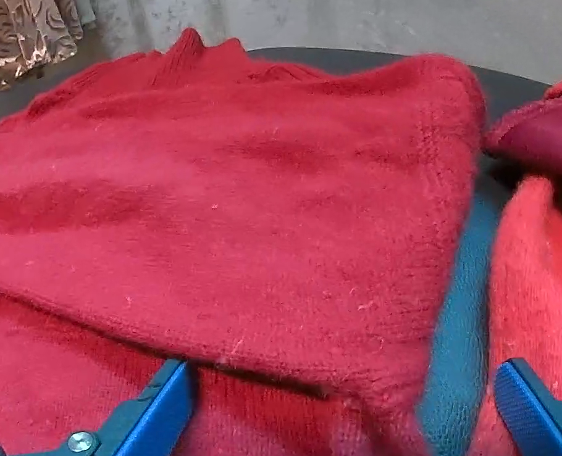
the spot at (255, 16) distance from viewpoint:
53.6 cm
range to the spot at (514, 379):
8.1 cm
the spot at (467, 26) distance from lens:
42.9 cm
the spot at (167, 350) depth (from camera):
11.0 cm
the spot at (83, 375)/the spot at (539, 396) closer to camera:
the spot at (539, 396)
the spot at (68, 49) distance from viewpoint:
57.5 cm
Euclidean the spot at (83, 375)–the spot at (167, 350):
3.8 cm
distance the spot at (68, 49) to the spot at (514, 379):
77.0 cm
